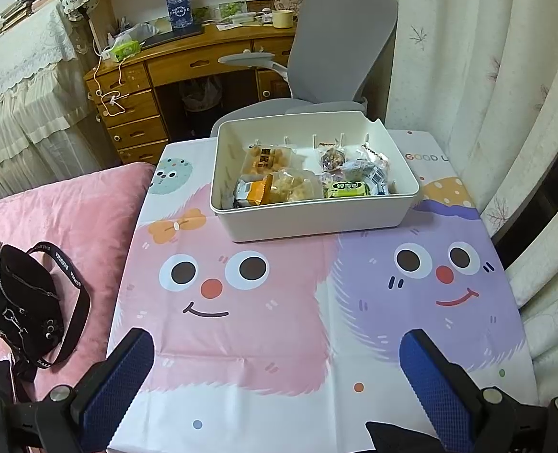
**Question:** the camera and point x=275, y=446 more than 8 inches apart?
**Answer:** Yes.

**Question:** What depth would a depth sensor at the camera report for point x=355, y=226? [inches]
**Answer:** It's about 17.9 inches away.

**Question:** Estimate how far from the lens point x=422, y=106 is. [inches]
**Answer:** 25.0 inches from the camera.

